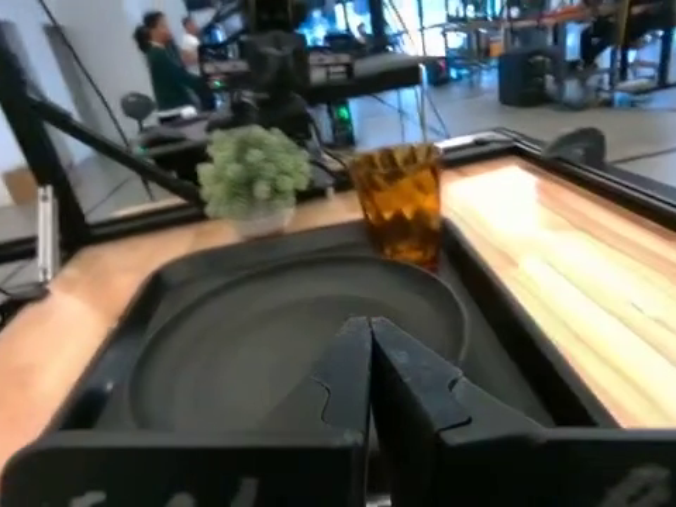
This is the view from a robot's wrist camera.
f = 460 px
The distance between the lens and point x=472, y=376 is 316 mm.
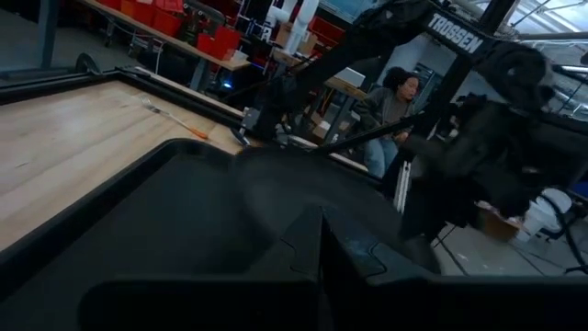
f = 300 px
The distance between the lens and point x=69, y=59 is 2891 mm.
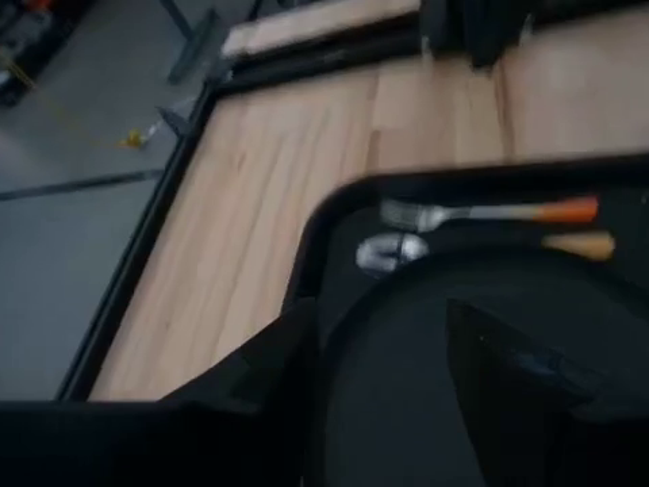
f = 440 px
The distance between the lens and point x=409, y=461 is 284 mm.
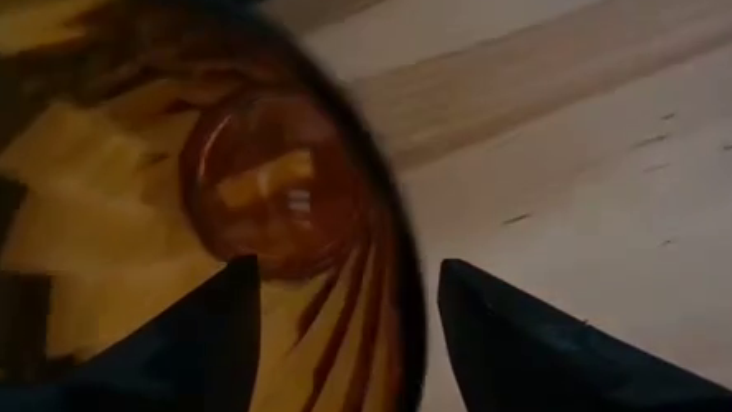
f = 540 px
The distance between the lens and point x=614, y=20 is 156 mm.
